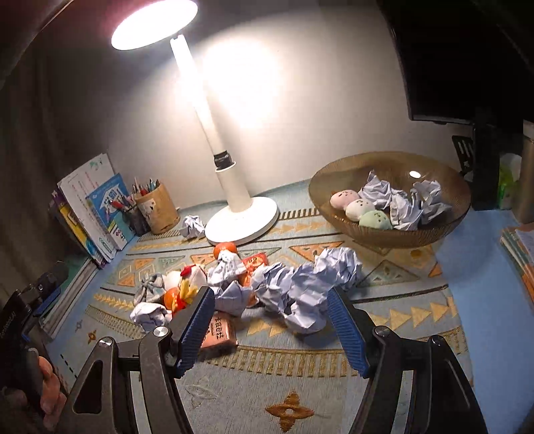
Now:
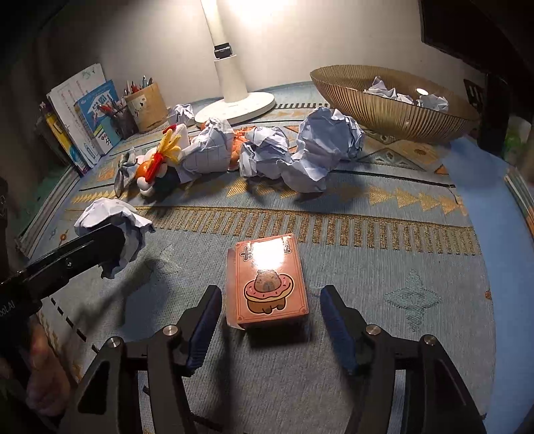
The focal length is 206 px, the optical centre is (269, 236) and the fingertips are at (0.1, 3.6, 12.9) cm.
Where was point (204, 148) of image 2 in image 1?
[221, 295]
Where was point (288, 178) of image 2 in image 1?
[289, 325]
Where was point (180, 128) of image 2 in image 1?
[195, 272]
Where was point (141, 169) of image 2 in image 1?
[166, 302]
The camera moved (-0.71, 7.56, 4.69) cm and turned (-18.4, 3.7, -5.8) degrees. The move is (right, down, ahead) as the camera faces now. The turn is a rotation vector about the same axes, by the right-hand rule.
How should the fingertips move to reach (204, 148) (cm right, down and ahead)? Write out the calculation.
Match in image 1: (221, 295)
Lens distortion: too large to triangulate
Depth ≈ 17.4 cm
Right of the camera ≈ -6.1 cm
Down from the camera ≈ -8.3 cm
From the fingertips = (right, down, depth) − fingertips = (-6.1, -8.3, 17.4) − (0.1, 3.6, 12.9) = (-6.2, -11.9, 4.5) cm
Would closing now pinch that exact spot? no
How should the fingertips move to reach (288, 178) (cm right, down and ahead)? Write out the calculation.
Match in image 1: (289, 325)
Lens distortion: too large to triangulate
Depth ≈ 16.0 cm
Right of the camera ≈ 1.6 cm
Down from the camera ≈ -4.7 cm
From the fingertips = (right, down, depth) − fingertips = (1.6, -4.7, 16.0) − (0.1, 3.6, 12.9) = (1.5, -8.3, 3.1) cm
Would closing now pinch that exact spot? no
